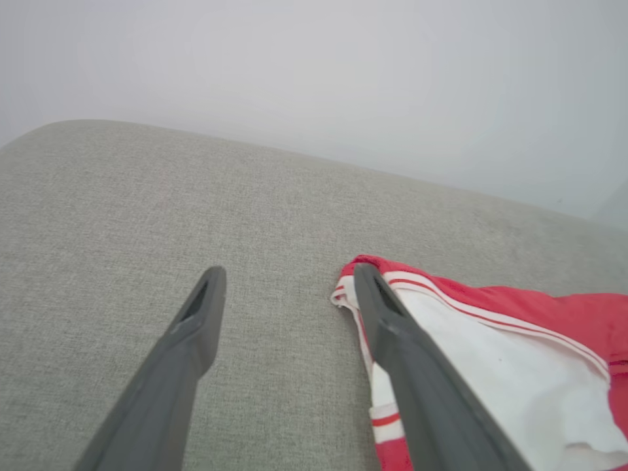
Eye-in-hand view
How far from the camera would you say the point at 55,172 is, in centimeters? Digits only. 29.3
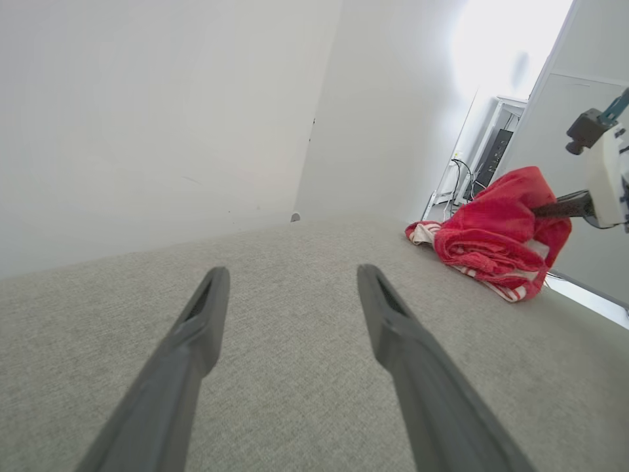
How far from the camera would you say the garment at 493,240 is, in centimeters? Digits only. 40.3
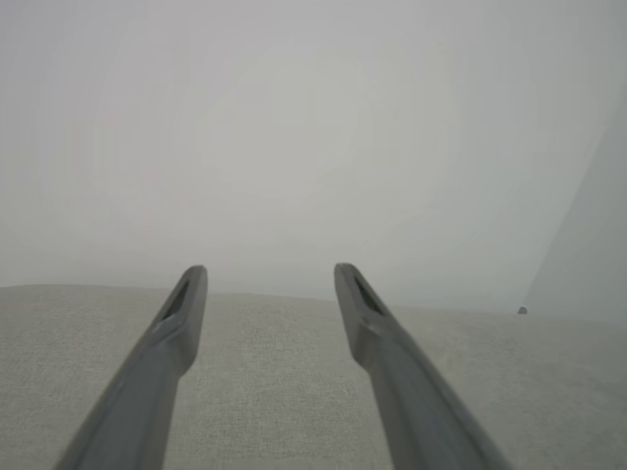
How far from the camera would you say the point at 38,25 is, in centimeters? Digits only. 37.3
